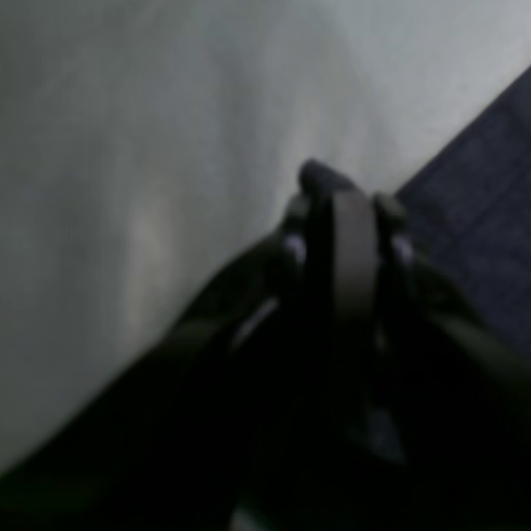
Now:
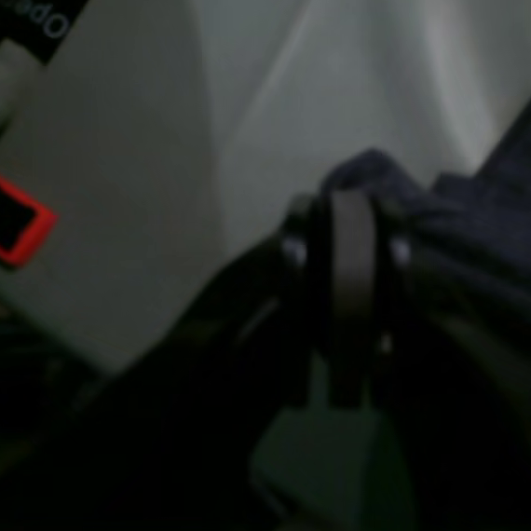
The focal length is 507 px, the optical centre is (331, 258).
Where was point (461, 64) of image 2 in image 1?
[161, 269]
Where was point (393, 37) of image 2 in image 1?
[86, 221]
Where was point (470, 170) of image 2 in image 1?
hidden
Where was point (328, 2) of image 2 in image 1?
[17, 160]
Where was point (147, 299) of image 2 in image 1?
out of view
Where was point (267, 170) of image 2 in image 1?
out of view
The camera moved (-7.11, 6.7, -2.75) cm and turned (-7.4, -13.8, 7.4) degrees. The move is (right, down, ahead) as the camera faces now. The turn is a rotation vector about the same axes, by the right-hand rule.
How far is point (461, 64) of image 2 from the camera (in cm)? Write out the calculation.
Match in image 1: (161, 269)
Lens distortion: small
With the camera's turn undone = (161, 269) rotated by (7.4, 13.8, -7.4) degrees = (287, 217)
Disparity in x = 287 - 461 = -174 px
Pixels from centre = 287 - 331 = -44 px
Depth = (focal length * move right - pixels from centre * move ahead) / disparity = (507 * (-7.11) - (-44) * (-2.75)) / (-174) = (-3604.77 - 121) / (-174) = -3725.77 / (-174) = 21.4 cm
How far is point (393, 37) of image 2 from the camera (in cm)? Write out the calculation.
Match in image 1: (86, 221)
Lens distortion: small
With the camera's turn undone = (86, 221) rotated by (7.4, 13.8, -7.4) degrees = (214, 182)
Disparity in x = 214 - 393 = -179 px
Pixels from centre = 214 - 331 = -117 px
Depth = (focal length * move right - pixels from centre * move ahead) / disparity = (507 * (-7.11) - (-117) * (-2.75)) / (-179) = (-3604.77 - 321.75) / (-179) = -3926.52 / (-179) = 21.9 cm
